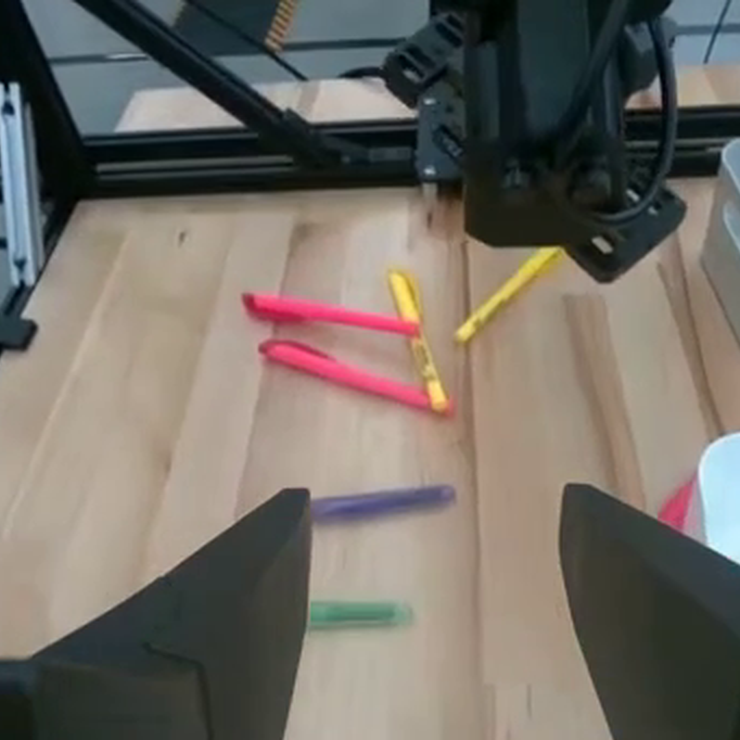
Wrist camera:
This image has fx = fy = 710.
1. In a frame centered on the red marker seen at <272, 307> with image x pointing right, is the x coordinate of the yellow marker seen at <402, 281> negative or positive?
Positive
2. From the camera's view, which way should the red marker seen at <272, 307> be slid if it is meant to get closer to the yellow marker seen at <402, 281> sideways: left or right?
Right
